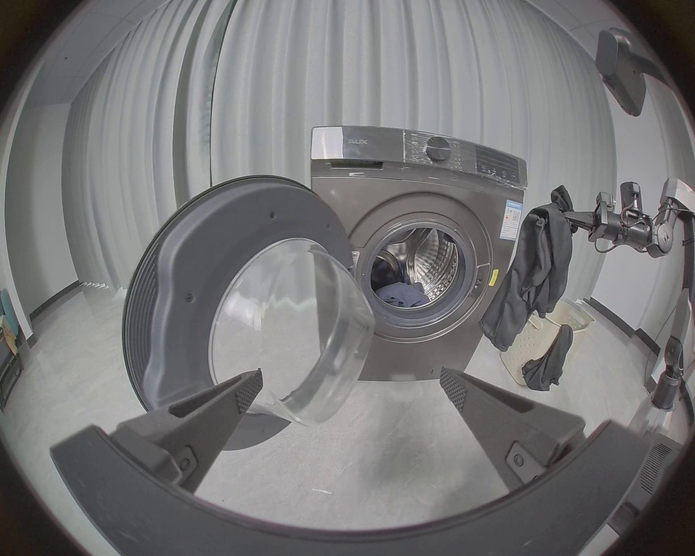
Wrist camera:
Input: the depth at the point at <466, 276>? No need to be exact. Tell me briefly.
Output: I'd say 49 cm.
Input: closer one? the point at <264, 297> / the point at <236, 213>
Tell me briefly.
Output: The point at <236, 213> sits closer.
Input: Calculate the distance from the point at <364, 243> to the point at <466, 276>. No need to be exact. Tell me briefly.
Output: 31 cm or so.
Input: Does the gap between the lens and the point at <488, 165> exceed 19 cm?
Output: Yes
